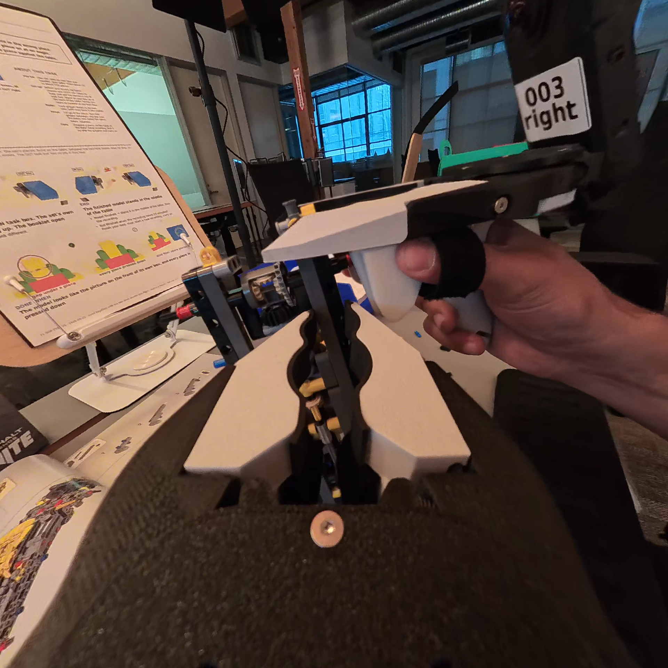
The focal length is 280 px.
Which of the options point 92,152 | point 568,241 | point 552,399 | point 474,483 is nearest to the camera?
point 474,483

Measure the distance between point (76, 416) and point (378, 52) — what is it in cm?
697.3

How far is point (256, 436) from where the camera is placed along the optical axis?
0.070 meters

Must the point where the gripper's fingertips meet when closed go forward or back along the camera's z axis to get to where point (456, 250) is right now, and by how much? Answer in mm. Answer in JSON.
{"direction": "back", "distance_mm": 27}

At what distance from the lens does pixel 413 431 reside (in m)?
0.072

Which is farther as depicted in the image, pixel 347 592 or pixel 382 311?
pixel 382 311

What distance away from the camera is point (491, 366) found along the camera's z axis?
399 millimetres

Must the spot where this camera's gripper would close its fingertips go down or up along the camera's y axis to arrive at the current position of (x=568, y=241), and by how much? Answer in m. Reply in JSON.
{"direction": "up", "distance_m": 0.863}

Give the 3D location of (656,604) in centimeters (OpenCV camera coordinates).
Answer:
(19.5, 16.4, 17.0)

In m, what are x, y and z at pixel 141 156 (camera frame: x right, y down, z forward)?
(-0.326, -0.300, 0.474)

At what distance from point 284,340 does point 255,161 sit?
4392mm

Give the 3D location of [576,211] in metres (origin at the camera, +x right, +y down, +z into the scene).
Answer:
(0.132, -0.067, 0.152)

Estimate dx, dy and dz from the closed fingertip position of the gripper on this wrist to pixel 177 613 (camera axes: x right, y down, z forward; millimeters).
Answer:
(-23, 55, -112)

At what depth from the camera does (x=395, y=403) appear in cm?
8.0

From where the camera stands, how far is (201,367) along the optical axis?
1.644 feet

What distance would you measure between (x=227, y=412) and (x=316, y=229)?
83 mm

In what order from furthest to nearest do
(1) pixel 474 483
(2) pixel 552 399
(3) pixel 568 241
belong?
(3) pixel 568 241 > (2) pixel 552 399 > (1) pixel 474 483

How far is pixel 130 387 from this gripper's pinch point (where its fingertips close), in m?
0.482

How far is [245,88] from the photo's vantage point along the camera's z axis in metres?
4.616

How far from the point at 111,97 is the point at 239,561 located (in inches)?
196.61

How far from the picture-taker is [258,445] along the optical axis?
0.223 feet

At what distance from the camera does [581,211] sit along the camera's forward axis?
151mm

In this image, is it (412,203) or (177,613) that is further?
(412,203)

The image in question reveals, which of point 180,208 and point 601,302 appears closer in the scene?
point 601,302

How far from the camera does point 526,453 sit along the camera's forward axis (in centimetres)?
26.3

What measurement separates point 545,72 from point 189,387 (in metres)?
0.508

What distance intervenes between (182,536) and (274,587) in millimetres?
18
